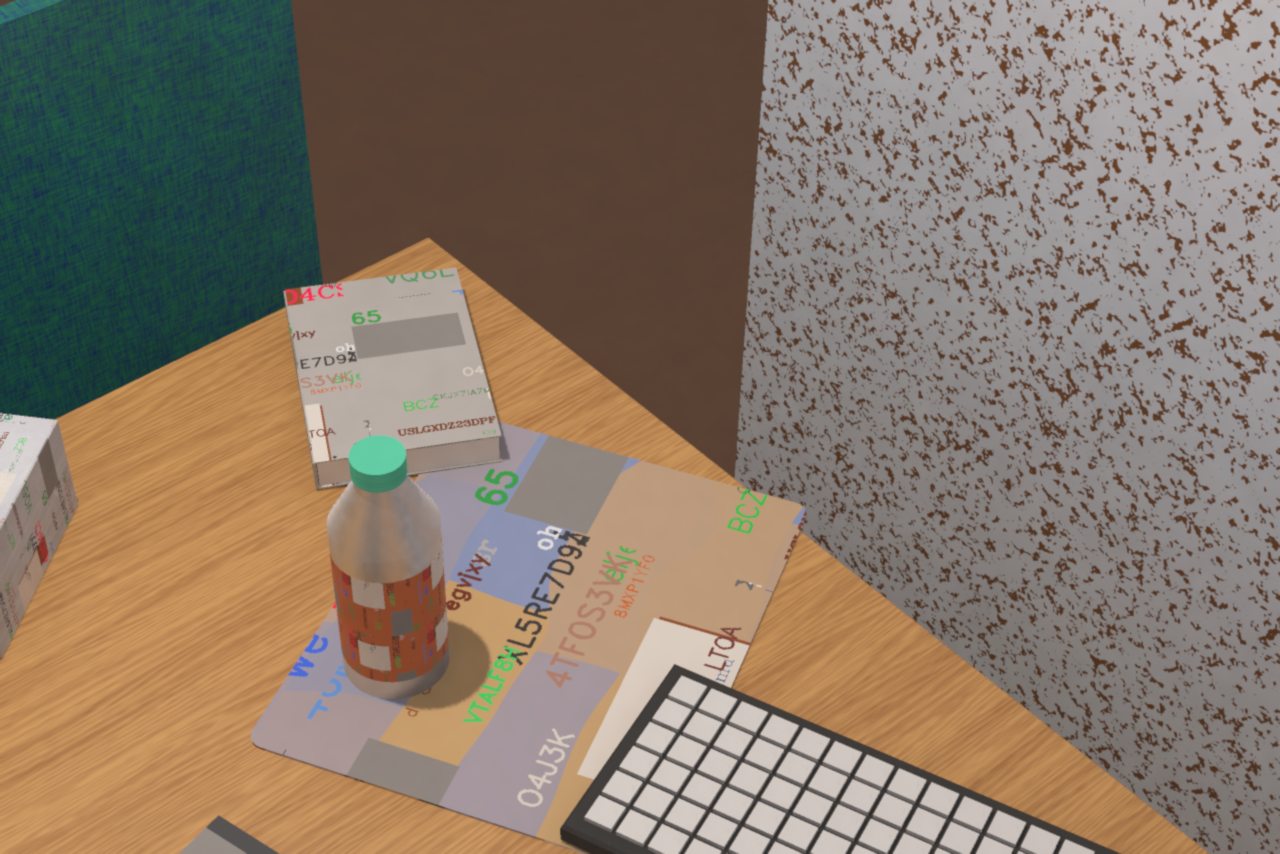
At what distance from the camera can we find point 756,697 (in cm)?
116.4

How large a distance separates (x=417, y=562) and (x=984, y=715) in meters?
0.334

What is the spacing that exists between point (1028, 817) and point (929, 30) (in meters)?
0.634

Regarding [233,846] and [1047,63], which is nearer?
[233,846]

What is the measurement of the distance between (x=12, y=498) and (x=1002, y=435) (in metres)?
0.794

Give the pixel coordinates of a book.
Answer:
[391,373]

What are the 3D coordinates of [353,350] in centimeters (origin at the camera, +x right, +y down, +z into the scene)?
(-18.8, -5.0, 134.0)

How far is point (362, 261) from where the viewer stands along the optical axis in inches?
103.43

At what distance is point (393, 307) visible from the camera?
1.373m

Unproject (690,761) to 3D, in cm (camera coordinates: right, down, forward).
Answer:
(2.7, 18.1, 110.6)

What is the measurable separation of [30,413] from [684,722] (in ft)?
2.159

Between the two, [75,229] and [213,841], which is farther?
[75,229]

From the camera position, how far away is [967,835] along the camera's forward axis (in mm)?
1074

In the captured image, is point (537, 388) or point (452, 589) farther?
point (537, 388)

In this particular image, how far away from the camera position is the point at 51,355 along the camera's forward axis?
152.2 centimetres

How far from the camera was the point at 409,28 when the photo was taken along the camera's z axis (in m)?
3.034

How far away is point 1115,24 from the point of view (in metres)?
1.343

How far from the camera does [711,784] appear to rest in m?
1.095
